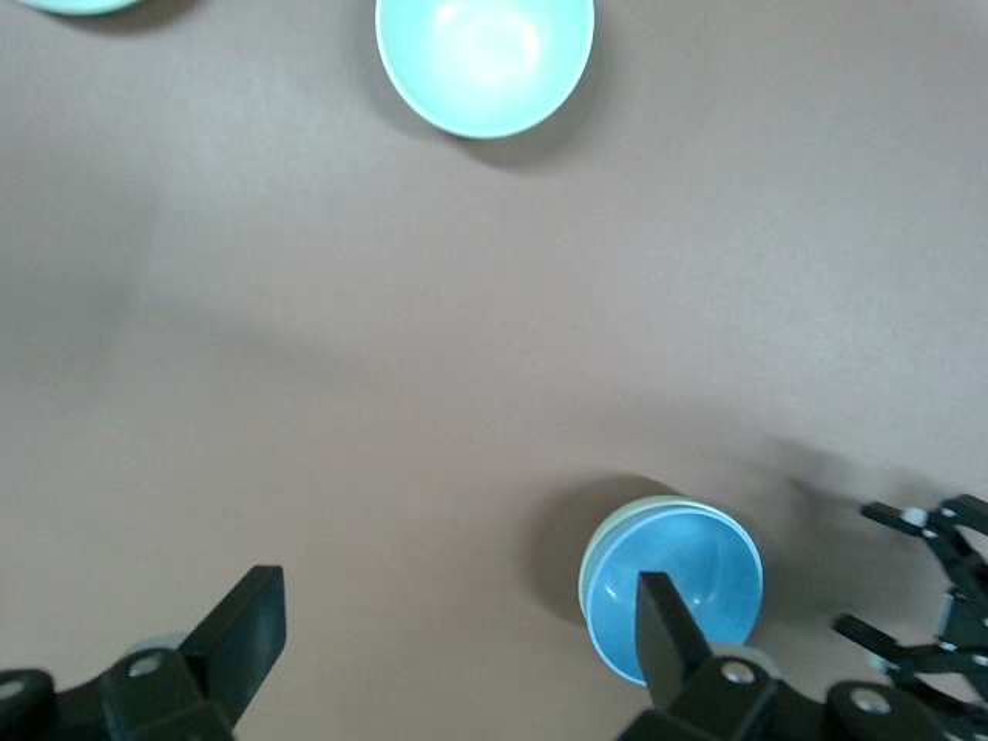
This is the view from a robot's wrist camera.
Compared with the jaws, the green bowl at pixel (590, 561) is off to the right.
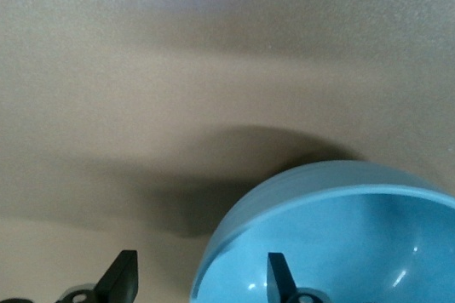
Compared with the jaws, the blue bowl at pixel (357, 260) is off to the right.
